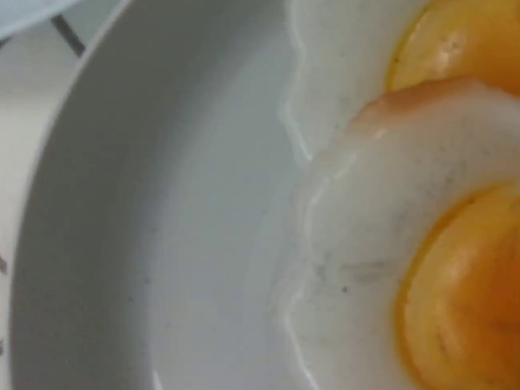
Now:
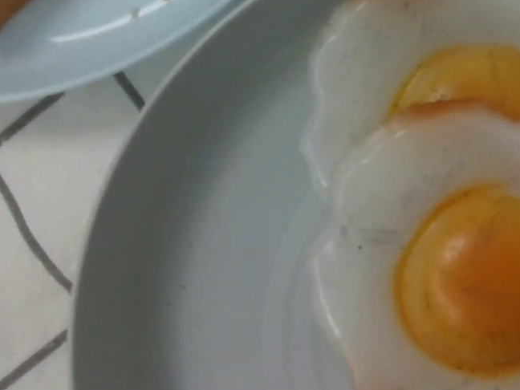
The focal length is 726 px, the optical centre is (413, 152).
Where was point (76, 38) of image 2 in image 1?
out of view
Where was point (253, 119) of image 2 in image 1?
[221, 78]
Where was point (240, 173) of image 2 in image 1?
[208, 144]
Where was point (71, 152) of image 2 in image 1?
[9, 120]
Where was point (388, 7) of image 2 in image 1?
out of view
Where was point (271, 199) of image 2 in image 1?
[247, 176]
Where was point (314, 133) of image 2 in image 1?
[294, 95]
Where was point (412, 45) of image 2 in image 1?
out of view
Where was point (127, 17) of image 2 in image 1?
out of view
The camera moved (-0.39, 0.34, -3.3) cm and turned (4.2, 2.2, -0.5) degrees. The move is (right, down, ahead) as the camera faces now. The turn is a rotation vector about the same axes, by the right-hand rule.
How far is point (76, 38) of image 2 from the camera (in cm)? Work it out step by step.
Same point in image 1: out of view, so can't triangulate
Estimated depth: about 17.6 cm
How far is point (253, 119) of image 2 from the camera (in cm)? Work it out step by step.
Same point in image 1: (221, 78)
Lens distortion: small
Without the rotation = (221, 78) rotated by (-4.2, -2.2, 0.5) degrees = (192, 129)
Disparity in x = 192 - 253 = -61 px
Pixels from centre = 192 - 413 = -221 px
Depth = (focal length * move right - pixels from centre * move ahead) / disparity = (726 * (-0.39) - (-221) * (-3.3)) / (-61) = (-283.14 - 729.3) / (-61) = -1012.44 / (-61) = 16.6 cm
